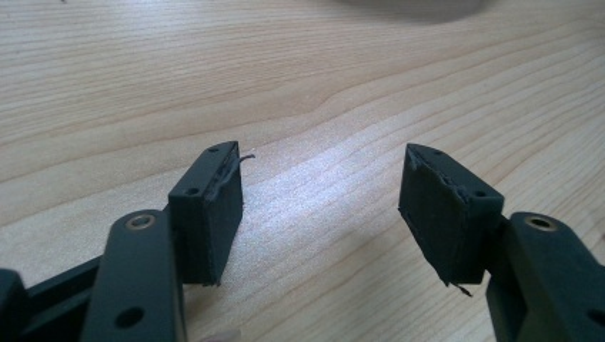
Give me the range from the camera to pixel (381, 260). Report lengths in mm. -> 111 mm
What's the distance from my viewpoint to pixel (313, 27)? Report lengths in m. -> 0.168 m
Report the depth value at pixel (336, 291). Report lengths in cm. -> 10.1 cm
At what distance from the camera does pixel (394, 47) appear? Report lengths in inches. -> 7.1 in
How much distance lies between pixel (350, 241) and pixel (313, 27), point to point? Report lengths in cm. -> 11.8 cm
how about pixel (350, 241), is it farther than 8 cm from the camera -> yes
